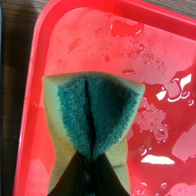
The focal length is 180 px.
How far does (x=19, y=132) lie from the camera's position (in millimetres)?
184

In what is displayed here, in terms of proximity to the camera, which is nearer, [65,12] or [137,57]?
[65,12]

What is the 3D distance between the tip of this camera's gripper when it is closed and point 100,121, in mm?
24

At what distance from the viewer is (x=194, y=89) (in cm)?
21.8

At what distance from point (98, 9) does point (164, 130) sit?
16.2 cm

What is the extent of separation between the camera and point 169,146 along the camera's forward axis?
0.241 metres

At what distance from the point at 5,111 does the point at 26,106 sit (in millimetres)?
28

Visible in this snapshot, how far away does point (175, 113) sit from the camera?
22.3 centimetres

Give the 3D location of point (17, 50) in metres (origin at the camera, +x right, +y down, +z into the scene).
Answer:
(-0.074, -0.043, 0.157)

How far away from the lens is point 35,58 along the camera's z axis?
15.3 centimetres

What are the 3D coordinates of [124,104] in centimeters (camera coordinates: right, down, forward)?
(1.3, 0.3, 9.1)

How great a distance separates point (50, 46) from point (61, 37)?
0.012 meters

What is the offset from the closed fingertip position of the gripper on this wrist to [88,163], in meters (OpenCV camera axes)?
(0.001, -0.005, -0.018)

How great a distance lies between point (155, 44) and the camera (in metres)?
0.186

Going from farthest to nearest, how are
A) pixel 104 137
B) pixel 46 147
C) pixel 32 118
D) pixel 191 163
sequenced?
pixel 191 163, pixel 46 147, pixel 32 118, pixel 104 137

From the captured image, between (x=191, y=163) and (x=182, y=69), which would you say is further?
(x=191, y=163)

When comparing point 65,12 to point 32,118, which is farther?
point 32,118

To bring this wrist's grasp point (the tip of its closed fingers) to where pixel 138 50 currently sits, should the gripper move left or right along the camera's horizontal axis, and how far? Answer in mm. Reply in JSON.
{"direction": "right", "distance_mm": 47}

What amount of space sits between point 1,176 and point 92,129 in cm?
16.9

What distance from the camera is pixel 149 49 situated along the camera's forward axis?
0.611ft

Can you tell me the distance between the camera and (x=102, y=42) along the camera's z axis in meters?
0.172

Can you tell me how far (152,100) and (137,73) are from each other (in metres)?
0.041

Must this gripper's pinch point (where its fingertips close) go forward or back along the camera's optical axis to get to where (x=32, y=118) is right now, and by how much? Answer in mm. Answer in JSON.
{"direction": "forward", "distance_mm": 81}

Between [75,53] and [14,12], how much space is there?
0.205 ft

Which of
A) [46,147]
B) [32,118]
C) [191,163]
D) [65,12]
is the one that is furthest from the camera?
[191,163]

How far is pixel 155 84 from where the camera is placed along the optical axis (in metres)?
0.203

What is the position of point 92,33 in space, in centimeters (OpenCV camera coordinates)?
(-0.6, -6.1, 16.8)
